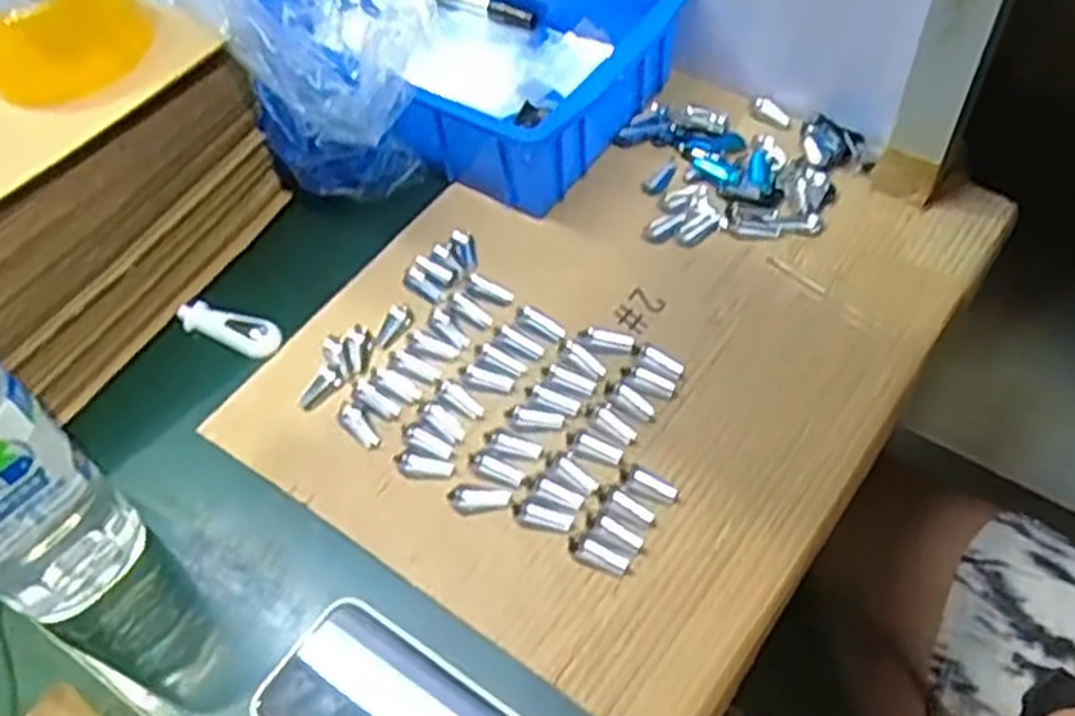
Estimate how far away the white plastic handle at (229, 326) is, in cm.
65.0
